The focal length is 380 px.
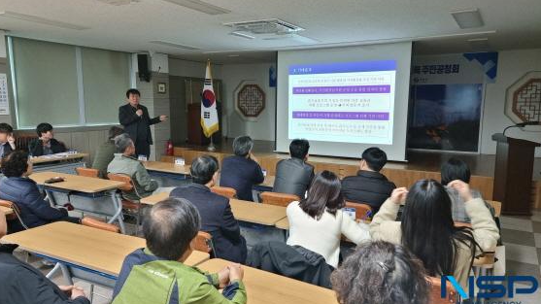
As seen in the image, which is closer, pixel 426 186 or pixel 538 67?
pixel 426 186

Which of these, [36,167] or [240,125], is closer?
[36,167]

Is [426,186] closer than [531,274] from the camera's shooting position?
Yes

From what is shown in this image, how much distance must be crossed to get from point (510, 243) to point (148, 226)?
4.18 m

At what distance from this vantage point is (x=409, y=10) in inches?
172

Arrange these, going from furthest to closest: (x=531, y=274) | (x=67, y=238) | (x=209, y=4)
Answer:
(x=209, y=4), (x=531, y=274), (x=67, y=238)

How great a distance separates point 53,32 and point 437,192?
6.10m

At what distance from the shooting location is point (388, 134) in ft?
22.0

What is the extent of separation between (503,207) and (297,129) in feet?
12.5

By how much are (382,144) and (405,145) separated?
1.30 ft

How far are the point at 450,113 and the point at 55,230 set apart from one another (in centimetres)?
805

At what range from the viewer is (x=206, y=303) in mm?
1174

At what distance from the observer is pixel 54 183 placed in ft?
12.1

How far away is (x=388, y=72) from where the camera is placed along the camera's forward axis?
6621mm

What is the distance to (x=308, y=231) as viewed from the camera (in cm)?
214

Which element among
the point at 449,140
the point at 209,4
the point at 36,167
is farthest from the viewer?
the point at 449,140

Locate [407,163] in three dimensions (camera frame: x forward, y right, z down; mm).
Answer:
(6672, 2406, 205)

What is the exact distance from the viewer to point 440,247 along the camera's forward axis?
5.54 feet

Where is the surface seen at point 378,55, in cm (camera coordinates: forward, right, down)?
(671, 190, -170)

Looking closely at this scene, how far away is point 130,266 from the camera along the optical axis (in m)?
1.32

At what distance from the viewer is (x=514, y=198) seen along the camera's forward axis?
509 centimetres

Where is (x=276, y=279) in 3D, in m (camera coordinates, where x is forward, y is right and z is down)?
(1.70, 0.03, 0.57)

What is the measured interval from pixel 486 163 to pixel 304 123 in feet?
11.0
